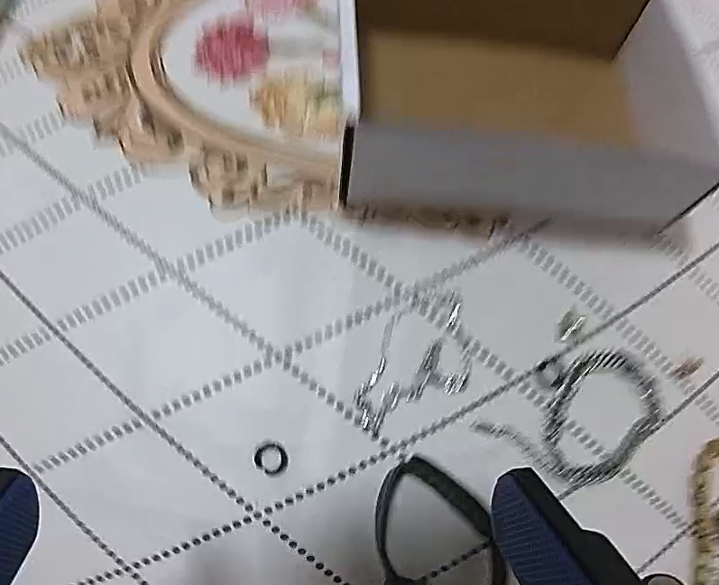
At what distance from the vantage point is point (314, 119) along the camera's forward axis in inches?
10.59

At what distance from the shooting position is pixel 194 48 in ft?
0.91

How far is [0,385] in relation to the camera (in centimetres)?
21.6

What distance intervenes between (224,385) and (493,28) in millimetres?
239

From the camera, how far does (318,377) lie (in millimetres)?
233

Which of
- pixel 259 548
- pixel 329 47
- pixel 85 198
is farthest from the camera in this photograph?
pixel 329 47

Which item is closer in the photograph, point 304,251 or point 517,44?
point 304,251

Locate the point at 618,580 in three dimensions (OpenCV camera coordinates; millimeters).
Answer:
(44, 45, 73)

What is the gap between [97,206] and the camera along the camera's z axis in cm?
24.6

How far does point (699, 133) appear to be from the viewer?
225mm

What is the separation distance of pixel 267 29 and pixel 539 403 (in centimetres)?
24.1

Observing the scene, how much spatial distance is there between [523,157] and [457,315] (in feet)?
0.25

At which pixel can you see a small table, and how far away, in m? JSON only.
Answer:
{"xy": [168, 329], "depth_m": 0.232}

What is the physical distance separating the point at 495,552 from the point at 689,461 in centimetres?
11.4

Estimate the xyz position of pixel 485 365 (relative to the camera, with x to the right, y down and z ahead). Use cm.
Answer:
(5.7, 3.1, 24.1)

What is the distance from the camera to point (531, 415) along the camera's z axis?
0.774 ft

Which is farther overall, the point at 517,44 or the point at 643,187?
the point at 517,44

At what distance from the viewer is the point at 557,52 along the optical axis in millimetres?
294
